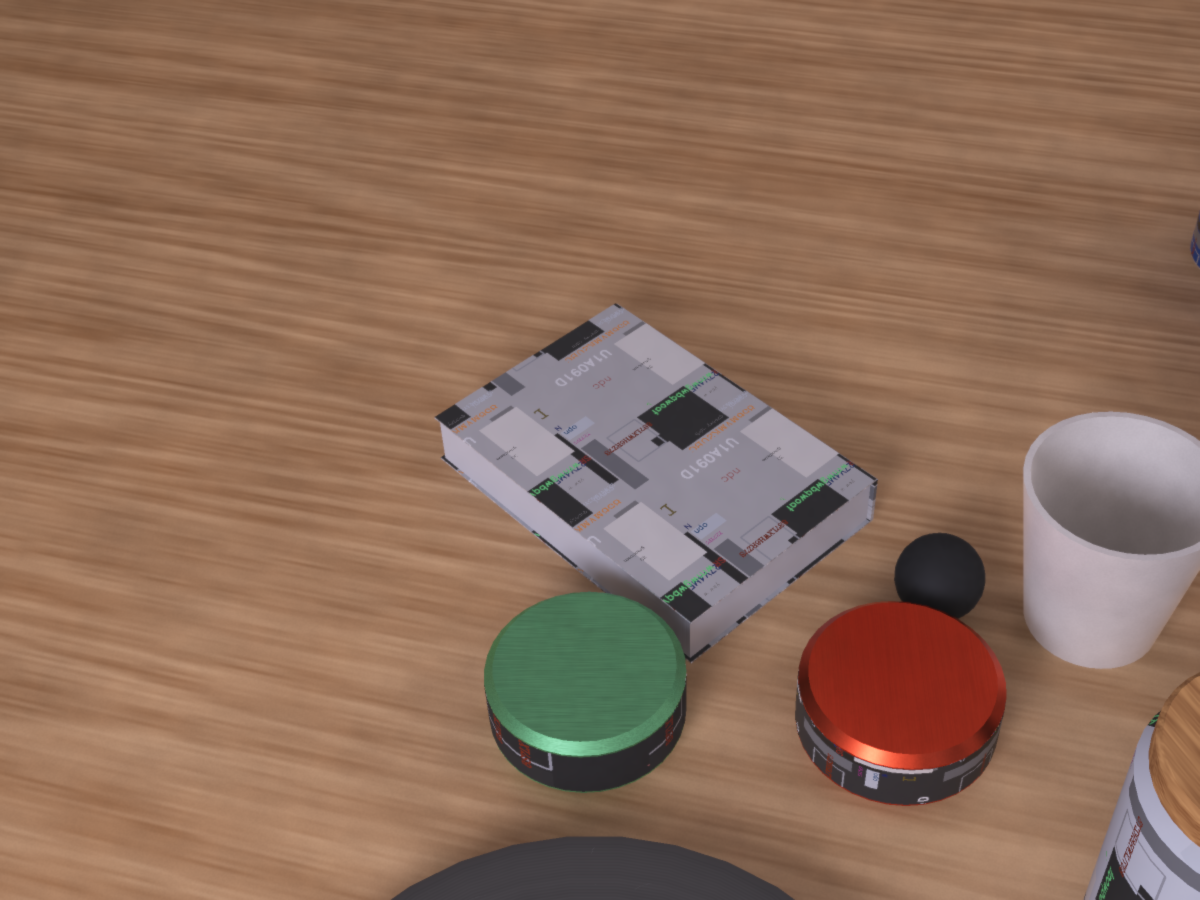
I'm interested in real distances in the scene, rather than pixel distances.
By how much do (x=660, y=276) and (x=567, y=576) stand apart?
22.3 centimetres

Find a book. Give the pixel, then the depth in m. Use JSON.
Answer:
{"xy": [657, 475], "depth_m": 0.754}

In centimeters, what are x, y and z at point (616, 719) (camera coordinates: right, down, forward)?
(0.7, 10.9, 65.1)

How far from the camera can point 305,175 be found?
98.4 centimetres

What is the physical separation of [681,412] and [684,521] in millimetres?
71

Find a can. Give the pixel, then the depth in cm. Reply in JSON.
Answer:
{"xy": [899, 703], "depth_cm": 65.1}

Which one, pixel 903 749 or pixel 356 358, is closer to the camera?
pixel 903 749

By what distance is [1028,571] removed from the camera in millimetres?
691

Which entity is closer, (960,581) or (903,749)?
(903,749)

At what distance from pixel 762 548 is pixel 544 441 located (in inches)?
4.82

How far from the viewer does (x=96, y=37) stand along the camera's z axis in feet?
3.633

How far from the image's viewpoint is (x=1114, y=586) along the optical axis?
0.649 m

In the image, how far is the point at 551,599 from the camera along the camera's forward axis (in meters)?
0.696

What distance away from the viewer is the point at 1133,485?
0.705 metres

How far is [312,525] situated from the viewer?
30.71 inches

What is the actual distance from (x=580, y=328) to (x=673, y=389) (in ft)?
0.219

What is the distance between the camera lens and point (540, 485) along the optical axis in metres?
0.752

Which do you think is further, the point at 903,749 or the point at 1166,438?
the point at 1166,438

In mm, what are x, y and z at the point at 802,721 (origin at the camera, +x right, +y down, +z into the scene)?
(84, 112, 666)
